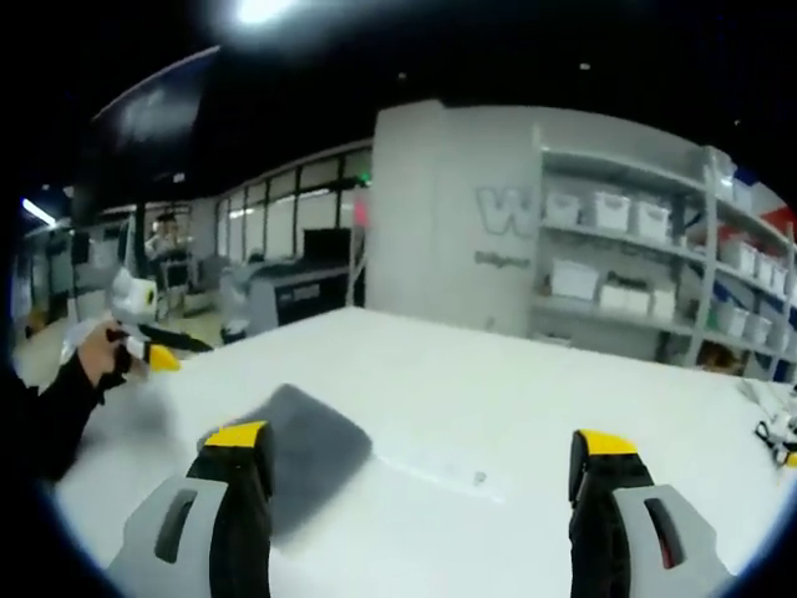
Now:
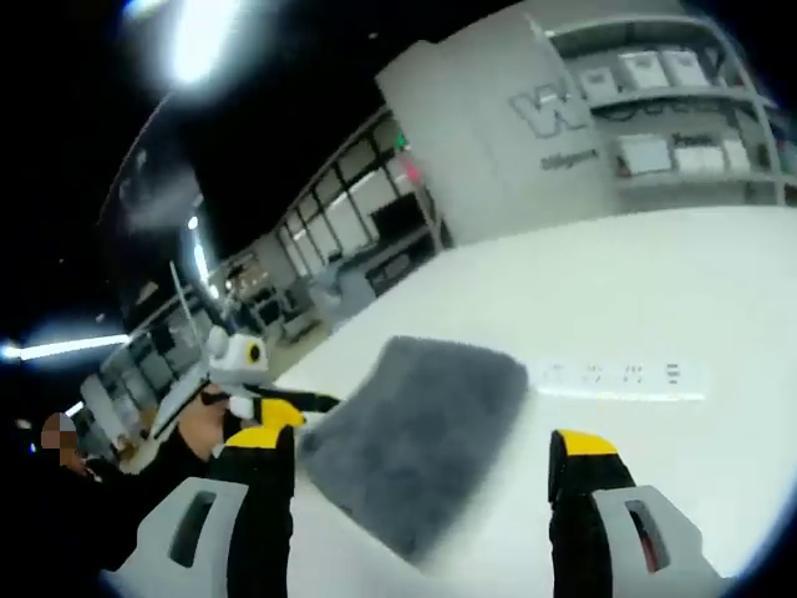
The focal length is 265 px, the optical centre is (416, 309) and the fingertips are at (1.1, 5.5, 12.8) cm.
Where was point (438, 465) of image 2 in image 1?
[298, 487]
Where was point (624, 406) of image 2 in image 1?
[437, 489]
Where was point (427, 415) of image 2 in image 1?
[298, 451]
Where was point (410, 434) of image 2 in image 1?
[285, 460]
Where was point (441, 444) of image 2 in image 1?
[302, 474]
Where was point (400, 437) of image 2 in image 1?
[277, 460]
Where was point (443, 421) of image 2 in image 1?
[307, 459]
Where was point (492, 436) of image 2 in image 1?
[335, 480]
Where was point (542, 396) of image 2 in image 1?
[378, 463]
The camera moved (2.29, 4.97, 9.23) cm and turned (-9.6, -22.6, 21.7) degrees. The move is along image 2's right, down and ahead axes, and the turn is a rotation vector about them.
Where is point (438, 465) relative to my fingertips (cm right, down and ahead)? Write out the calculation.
In image 1: (298, 487)
Lens distortion: too large to triangulate
Depth ≈ 16.1 cm
Right of the camera ≈ 1.5 cm
Down from the camera ≈ 10.8 cm
From the fingertips = (right, down, depth) - fingertips = (1.5, 10.8, 16.1) - (1.1, 5.5, 12.8) = (0.4, 5.3, 3.3) cm
Between the fingers? no
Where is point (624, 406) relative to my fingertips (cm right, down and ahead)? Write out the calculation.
In image 1: (437, 489)
Lens distortion: too large to triangulate
Depth ≈ 16.0 cm
Right of the camera ≈ 17.5 cm
Down from the camera ≈ 8.2 cm
From the fingertips = (right, down, depth) - fingertips = (17.5, 8.2, 16.0) - (1.1, 5.5, 12.8) = (16.4, 2.7, 3.2) cm
Between the fingers? no
